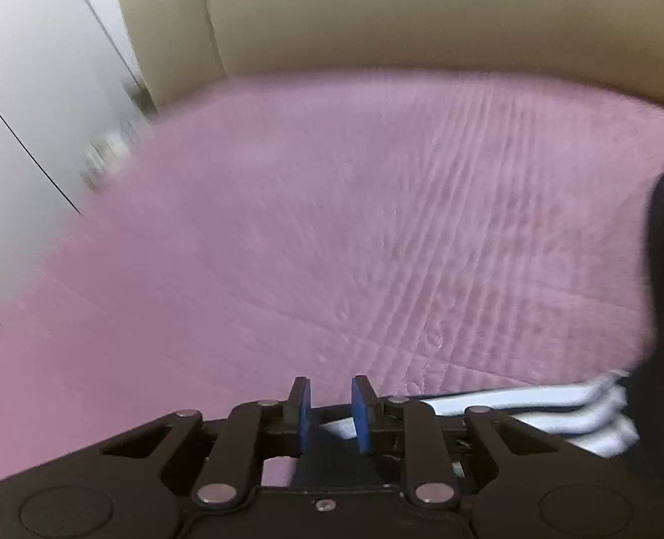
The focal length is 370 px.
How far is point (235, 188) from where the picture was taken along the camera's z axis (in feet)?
1.310

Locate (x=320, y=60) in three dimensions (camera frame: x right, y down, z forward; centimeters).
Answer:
(-1.6, -29.8, 47.2)

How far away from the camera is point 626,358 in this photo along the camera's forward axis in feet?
0.531

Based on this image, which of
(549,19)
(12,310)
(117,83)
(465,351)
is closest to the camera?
(465,351)

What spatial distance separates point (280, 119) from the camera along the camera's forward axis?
0.475 m

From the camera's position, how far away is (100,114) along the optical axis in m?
1.064

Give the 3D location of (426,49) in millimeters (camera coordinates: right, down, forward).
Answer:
(114, -272, 391)

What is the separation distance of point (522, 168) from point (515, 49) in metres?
0.174

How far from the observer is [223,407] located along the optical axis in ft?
0.756

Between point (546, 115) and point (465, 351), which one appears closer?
point (465, 351)

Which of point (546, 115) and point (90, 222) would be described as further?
point (90, 222)

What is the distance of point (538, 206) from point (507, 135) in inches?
4.06

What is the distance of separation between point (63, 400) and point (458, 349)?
35.1 cm

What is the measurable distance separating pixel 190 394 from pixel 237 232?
161mm

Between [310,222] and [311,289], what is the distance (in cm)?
7.4

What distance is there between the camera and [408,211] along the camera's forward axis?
0.296 meters

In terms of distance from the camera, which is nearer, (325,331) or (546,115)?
(325,331)

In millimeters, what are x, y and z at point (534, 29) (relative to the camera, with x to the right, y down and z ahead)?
(220, -268, 301)

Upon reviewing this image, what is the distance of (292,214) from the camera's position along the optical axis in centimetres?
33.9

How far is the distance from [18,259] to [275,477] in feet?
4.291

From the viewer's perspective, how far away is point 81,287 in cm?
38.7

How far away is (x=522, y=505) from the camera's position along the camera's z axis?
4.6 cm

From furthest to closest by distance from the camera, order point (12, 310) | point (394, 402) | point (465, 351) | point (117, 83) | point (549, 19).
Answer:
point (117, 83) > point (12, 310) > point (549, 19) > point (465, 351) > point (394, 402)
